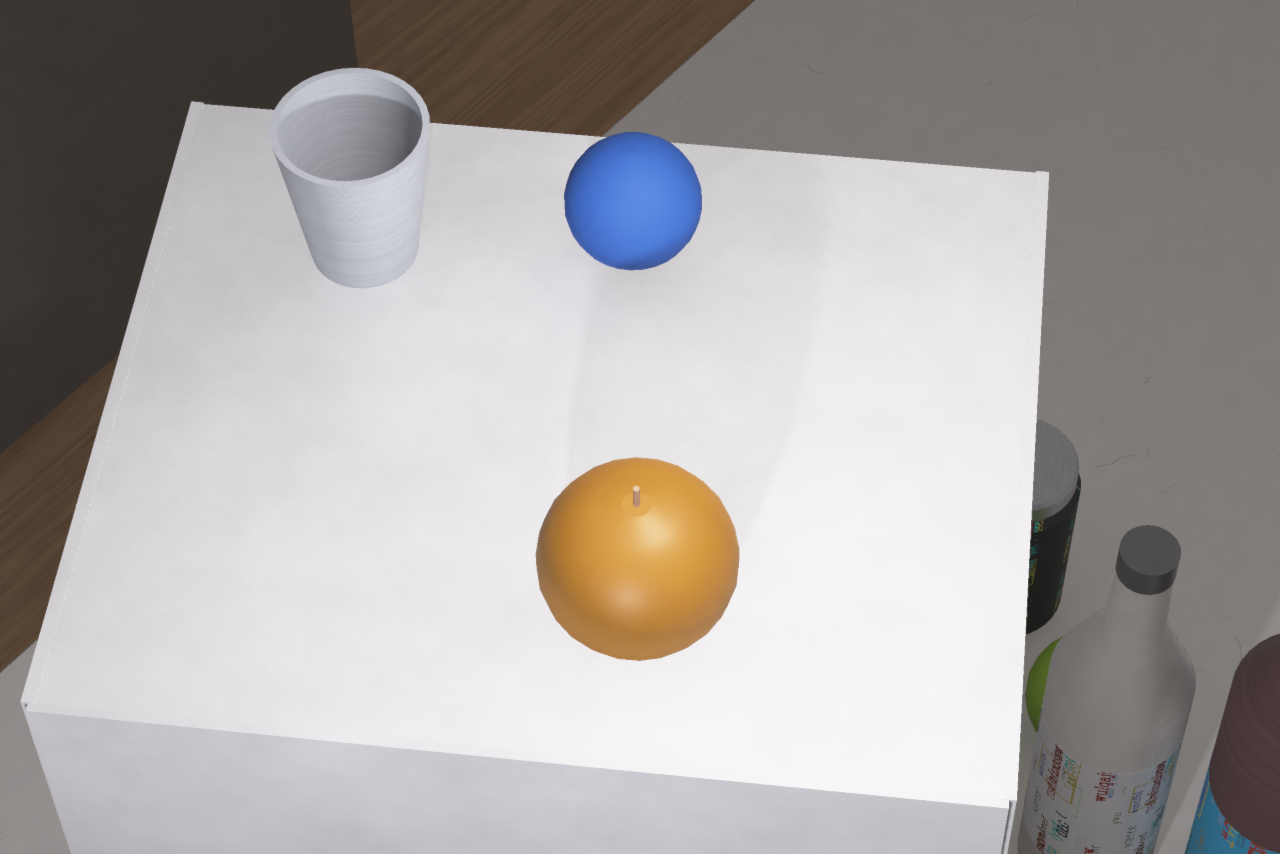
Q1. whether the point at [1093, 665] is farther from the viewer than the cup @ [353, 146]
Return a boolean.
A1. true

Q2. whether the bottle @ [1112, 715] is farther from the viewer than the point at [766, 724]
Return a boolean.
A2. true

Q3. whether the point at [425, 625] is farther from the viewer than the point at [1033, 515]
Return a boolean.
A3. false

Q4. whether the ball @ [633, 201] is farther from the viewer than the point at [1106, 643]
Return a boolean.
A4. false

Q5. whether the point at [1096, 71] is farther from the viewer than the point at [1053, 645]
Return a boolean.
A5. true

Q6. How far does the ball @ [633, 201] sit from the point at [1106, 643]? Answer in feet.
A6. 1.4 feet

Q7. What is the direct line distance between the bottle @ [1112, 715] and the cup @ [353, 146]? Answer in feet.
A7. 1.7 feet

